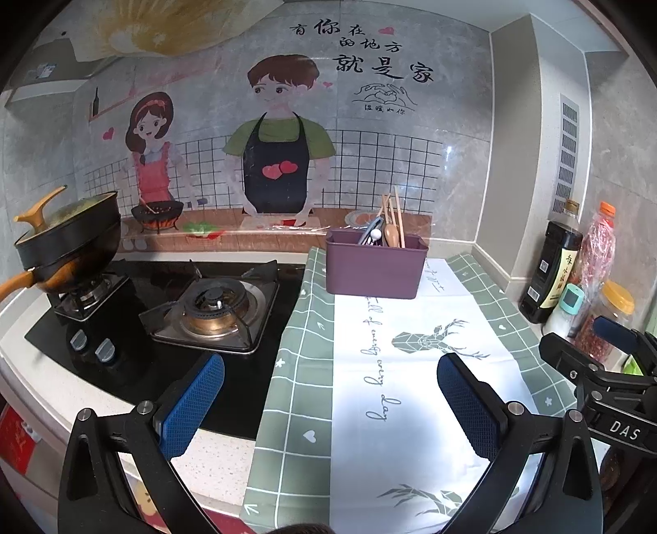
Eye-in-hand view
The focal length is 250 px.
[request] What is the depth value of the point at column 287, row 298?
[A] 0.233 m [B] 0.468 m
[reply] B
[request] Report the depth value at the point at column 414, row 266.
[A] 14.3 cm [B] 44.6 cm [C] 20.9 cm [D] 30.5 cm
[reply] B
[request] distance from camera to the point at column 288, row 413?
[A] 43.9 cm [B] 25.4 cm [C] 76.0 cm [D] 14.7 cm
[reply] B
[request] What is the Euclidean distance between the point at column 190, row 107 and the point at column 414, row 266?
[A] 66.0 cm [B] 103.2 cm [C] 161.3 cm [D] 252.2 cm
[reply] A
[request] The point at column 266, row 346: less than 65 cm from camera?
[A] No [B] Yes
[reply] B
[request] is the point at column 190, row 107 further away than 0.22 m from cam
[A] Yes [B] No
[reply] A
